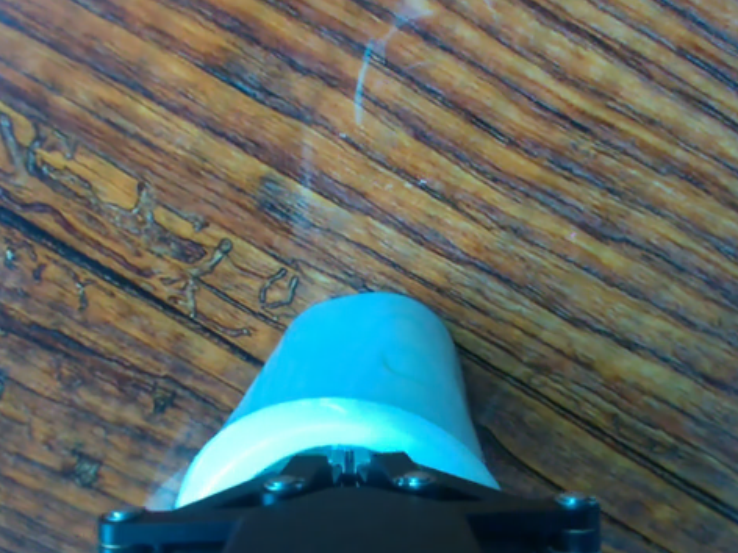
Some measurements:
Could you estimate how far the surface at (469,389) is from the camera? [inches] 15.5 in.
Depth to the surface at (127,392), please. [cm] 41.4 cm.
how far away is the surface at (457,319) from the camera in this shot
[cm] 37.9 cm.
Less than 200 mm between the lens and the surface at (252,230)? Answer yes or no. No.
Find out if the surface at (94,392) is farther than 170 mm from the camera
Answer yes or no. Yes.
